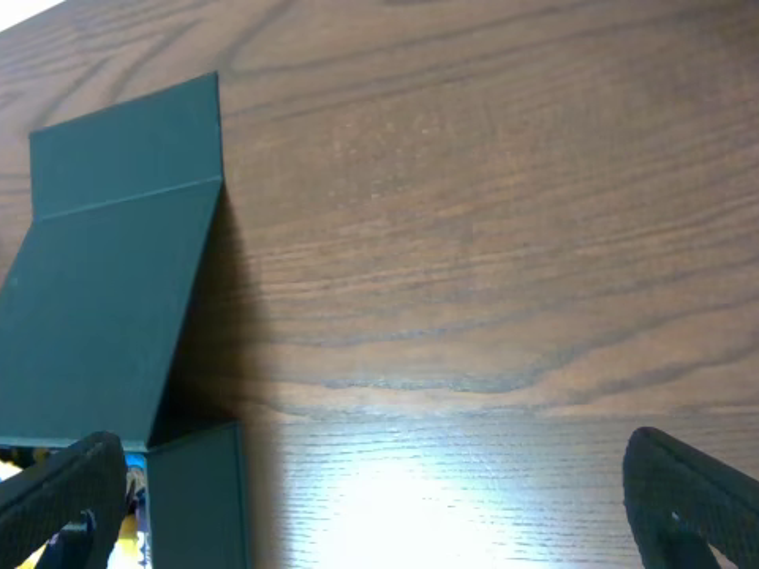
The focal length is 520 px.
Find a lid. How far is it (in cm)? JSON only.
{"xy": [64, 378], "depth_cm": 32.5}
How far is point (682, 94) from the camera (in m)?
0.250
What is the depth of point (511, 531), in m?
0.277
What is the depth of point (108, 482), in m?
0.090
